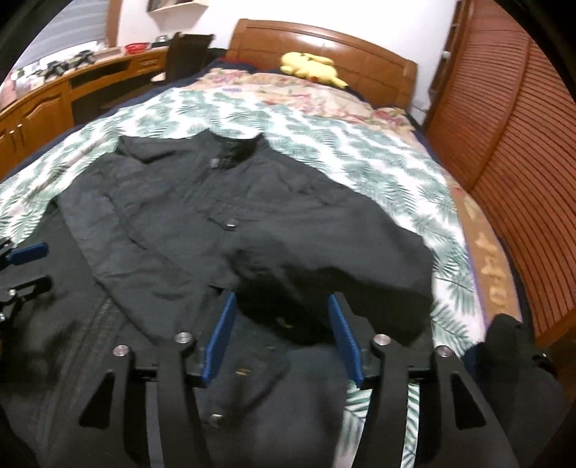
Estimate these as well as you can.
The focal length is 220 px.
### How far back from the lens is the surface at (414, 73)?
A: 51 centimeters
B: 11 centimeters
C: 109 centimeters
D: 23 centimeters
C: 109 centimeters

### What is the direct line distance between the surface at (175, 64) and the surface at (452, 121)?
A: 74 centimeters
B: 341 centimeters
C: 158 centimeters
C: 158 centimeters

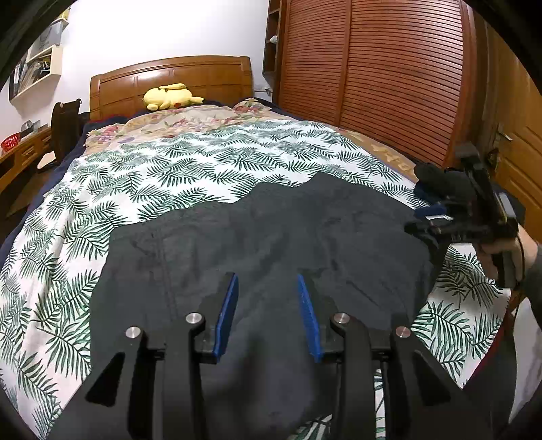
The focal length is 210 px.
### How far back from the lens is the surface at (137, 217)?
A: 271 centimeters
B: 137 centimeters
C: 69 centimeters
D: 35 centimeters
D: 35 centimeters

### What is the direct line distance between the surface at (160, 233) and the surface at (298, 222)?
A: 21 centimeters
B: 13 centimeters
A: 21 centimeters

